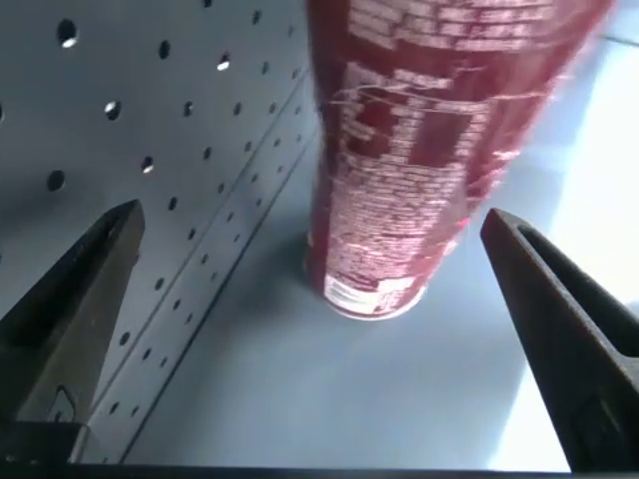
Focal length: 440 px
Quick one: depth of the point at (176, 80)?
A. 0.133 meters
B. 0.200 meters
C. 0.452 meters
D. 0.300 meters
A
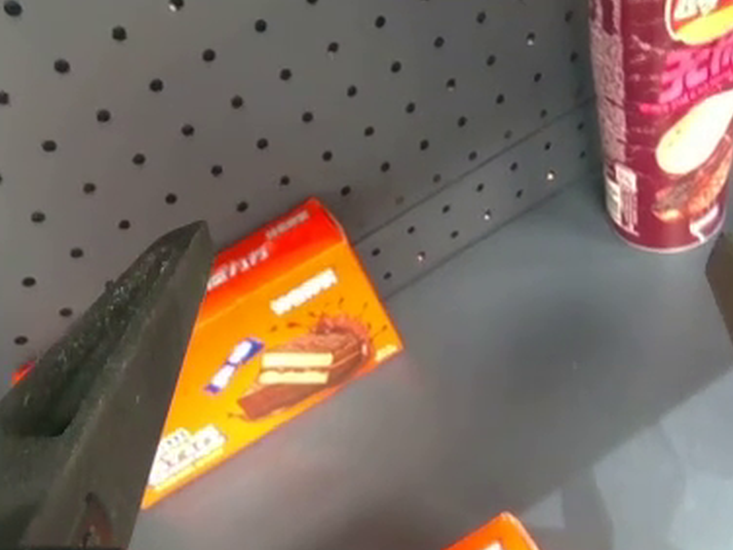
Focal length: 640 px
Quick one: depth of the point at (365, 71)?
A. 0.204 meters
B. 0.306 meters
B
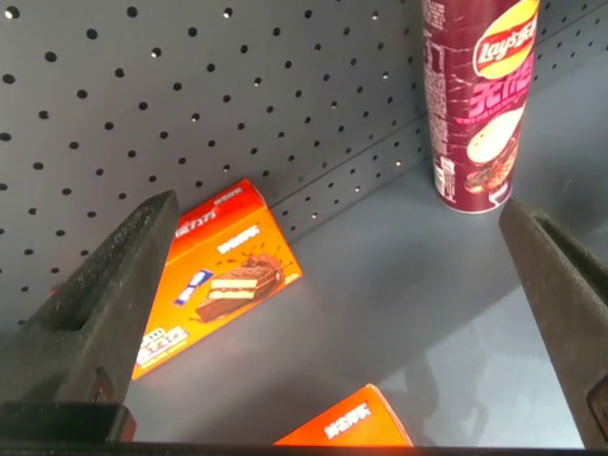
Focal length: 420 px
Quick one: depth of the point at (590, 28)?
A. 0.603 meters
B. 0.425 meters
B
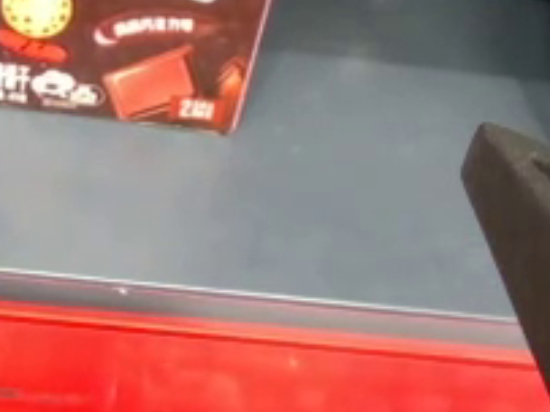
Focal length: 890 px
Quick one: depth of the point at (69, 253)?
A. 0.231 meters
B. 0.127 meters
C. 0.069 meters
A
